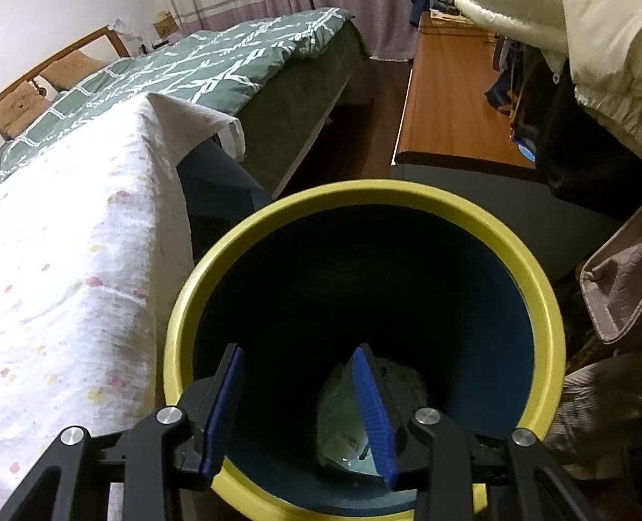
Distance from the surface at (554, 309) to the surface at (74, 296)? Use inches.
~10.7 inches

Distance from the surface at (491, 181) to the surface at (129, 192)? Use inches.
~18.8 inches

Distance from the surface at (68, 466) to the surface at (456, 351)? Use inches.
~10.6 inches

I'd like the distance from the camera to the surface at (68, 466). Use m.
~0.047 metres

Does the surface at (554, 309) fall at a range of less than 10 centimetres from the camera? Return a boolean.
false

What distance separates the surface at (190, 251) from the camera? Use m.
~0.293 metres

